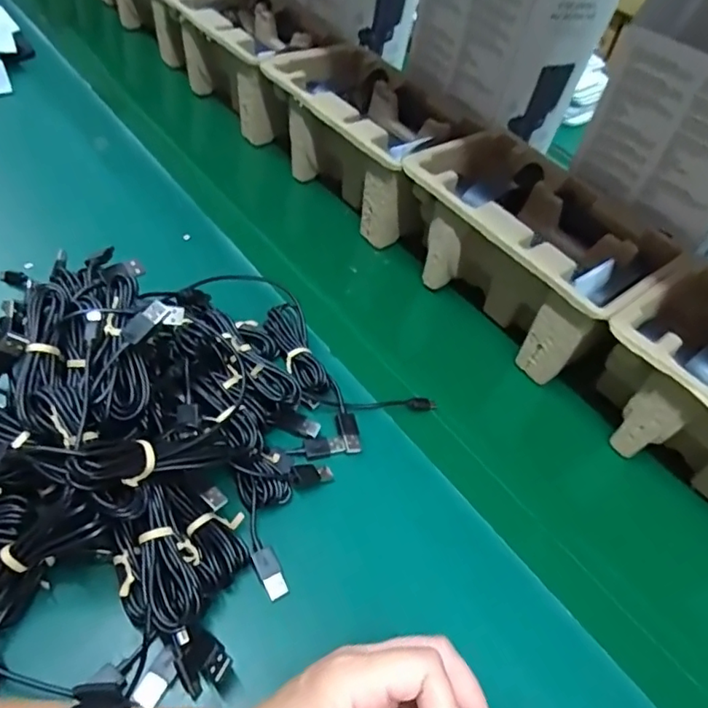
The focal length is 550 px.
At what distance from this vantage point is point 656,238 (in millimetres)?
482

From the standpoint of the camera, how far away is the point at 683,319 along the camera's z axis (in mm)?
456

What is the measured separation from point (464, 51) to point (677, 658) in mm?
587

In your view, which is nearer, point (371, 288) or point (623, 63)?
point (623, 63)

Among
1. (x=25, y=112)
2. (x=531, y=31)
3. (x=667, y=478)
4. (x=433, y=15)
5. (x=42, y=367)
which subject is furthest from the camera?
(x=25, y=112)

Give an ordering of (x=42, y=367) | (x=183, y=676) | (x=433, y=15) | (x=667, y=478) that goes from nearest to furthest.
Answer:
(x=183, y=676) < (x=42, y=367) < (x=667, y=478) < (x=433, y=15)

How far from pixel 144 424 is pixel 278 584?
0.427 ft

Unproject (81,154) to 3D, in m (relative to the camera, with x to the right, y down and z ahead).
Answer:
(-0.318, -0.232, 0.643)

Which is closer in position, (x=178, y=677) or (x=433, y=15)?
(x=178, y=677)

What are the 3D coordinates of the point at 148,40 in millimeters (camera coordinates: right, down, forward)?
(-320, -489, 861)

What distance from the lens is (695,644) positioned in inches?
17.64

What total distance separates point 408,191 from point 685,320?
26.3 centimetres

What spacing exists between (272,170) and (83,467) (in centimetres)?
50.1

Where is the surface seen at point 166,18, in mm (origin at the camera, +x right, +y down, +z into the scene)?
(-245, -438, 720)

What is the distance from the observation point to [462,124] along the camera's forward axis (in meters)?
0.58

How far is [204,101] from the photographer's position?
757 millimetres

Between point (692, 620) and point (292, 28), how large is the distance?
731 millimetres

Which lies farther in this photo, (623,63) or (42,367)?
(623,63)

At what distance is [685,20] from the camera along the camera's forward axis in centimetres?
48.8

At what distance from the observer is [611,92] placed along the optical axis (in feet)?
1.63

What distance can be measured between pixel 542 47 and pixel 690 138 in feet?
0.56

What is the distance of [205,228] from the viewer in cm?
69.4

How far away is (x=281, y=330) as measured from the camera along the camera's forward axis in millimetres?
464
